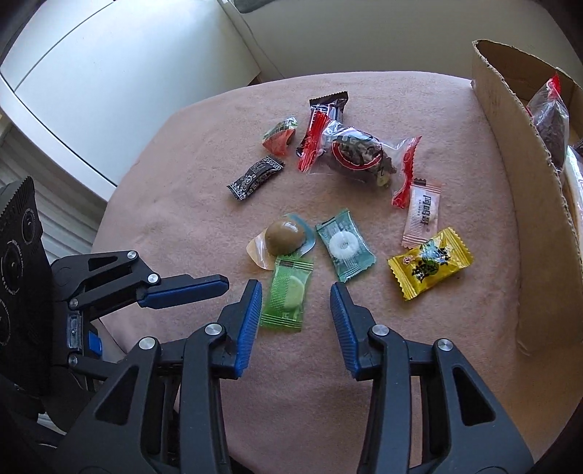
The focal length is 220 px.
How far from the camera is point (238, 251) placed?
16.9 cm

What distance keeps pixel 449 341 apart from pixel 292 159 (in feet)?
0.59

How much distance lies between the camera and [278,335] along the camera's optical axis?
0.415 feet

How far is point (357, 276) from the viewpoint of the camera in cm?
12.6

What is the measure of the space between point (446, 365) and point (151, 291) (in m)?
0.15

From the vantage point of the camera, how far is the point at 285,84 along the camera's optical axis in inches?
10.72

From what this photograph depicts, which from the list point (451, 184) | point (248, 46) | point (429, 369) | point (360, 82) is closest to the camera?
point (429, 369)

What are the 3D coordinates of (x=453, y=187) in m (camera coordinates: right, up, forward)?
(0.110, 0.029, 0.123)

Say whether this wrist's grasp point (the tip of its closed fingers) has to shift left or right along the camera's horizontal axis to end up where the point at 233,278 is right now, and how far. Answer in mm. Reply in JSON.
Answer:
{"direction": "left", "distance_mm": 45}

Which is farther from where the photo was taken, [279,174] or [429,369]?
[279,174]

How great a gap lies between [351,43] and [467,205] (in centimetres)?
61.6

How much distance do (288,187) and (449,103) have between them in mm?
183

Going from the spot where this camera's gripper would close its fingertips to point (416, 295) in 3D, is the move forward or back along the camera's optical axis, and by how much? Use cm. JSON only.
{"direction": "back", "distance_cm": 2.9}

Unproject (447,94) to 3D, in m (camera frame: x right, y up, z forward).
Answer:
(0.158, 0.139, 0.158)

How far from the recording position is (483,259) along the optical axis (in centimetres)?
9.6

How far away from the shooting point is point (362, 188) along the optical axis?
0.501 ft

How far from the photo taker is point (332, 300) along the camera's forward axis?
112 millimetres

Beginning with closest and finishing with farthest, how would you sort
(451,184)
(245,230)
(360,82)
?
(451,184)
(245,230)
(360,82)

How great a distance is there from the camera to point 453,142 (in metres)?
0.14

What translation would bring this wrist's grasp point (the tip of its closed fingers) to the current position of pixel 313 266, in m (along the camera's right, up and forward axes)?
(0.012, 0.014, 0.012)

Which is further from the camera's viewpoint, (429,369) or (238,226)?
(238,226)

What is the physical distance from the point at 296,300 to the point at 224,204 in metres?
0.12

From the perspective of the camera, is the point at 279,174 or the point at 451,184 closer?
the point at 451,184

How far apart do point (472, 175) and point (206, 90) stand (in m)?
0.66

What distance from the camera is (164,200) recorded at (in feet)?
0.82

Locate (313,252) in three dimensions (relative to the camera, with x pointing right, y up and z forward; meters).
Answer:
(0.014, -0.014, 0.146)

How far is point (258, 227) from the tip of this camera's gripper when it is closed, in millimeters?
66
